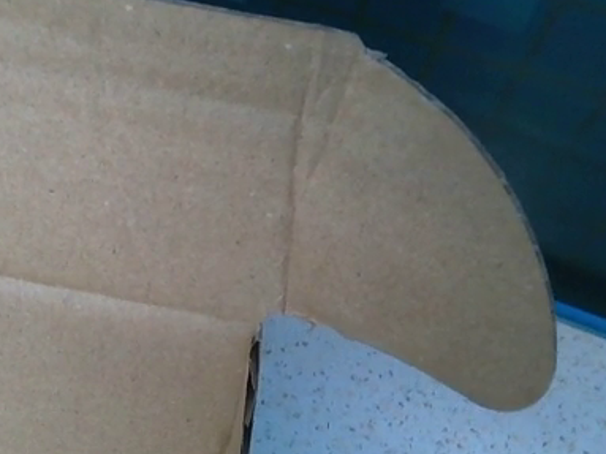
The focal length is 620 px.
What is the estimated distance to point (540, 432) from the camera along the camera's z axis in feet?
1.062

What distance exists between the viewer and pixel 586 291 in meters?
0.378

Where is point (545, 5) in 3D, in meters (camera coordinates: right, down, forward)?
(0.095, -0.088, 0.266)

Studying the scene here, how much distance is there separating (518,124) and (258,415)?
18.7cm

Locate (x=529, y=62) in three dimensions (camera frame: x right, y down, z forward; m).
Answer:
(0.097, -0.070, 0.286)

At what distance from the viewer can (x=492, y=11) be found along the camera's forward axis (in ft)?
0.899

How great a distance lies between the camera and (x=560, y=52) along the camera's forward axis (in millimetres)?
278

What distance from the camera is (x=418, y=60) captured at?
300mm

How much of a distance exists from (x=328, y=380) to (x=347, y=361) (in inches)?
0.61

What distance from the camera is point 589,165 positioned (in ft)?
1.031

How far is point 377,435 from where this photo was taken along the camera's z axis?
1.007ft

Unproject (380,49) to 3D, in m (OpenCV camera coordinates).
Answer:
(0.035, -0.082, 0.302)

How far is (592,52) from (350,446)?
0.669 ft

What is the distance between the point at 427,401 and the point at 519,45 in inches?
6.86

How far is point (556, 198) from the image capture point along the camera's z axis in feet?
1.099

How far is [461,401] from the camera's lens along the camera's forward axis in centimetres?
32.7
